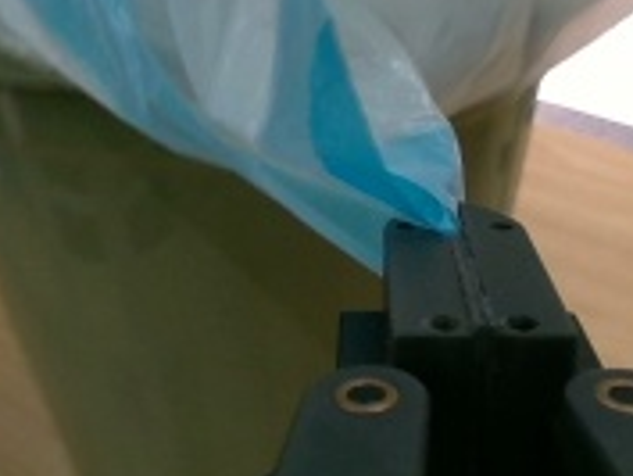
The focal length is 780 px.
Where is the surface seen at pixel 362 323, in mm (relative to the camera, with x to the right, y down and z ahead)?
(6, 11, 99)

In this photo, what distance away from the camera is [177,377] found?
21.8cm

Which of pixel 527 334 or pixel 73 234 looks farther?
pixel 73 234

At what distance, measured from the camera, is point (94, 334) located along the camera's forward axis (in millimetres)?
216

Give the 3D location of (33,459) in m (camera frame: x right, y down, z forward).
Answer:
(-0.114, 0.090, 0.328)

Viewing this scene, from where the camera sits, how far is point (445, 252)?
0.342 feet

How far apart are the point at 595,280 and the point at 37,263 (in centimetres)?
30.5

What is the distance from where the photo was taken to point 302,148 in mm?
120

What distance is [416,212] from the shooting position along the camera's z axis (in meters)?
0.119

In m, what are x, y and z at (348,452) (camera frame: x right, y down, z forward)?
(0.003, 0.017, 0.062)

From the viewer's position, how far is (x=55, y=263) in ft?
0.670

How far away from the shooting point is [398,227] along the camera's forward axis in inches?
4.62

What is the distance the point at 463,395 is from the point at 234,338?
13.5 centimetres

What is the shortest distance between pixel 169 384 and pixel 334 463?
16.6 centimetres

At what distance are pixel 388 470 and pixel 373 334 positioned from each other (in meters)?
0.036

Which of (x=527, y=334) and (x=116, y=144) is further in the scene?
(x=116, y=144)

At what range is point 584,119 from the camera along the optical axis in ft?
6.247

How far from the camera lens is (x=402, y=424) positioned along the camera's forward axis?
6.6cm

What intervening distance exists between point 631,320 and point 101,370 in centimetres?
27.1

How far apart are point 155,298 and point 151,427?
51mm
